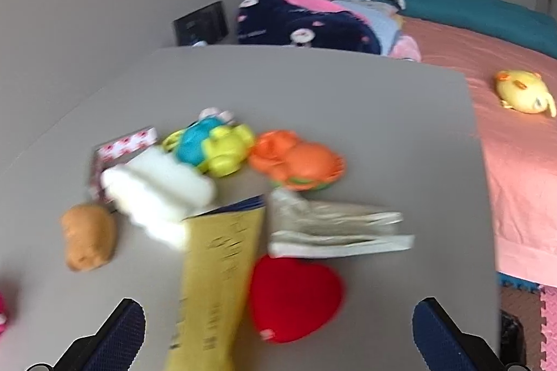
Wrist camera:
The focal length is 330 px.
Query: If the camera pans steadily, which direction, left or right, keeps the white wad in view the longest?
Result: left
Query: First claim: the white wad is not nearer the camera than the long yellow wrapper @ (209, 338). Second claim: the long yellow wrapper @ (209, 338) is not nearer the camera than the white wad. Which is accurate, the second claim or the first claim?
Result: the first claim
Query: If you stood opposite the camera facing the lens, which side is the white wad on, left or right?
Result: right
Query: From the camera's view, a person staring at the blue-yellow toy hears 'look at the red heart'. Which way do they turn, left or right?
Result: right
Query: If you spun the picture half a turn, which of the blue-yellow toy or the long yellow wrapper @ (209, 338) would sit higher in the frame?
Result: the long yellow wrapper
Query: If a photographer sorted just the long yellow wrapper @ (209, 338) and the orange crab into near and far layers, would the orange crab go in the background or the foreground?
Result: the background
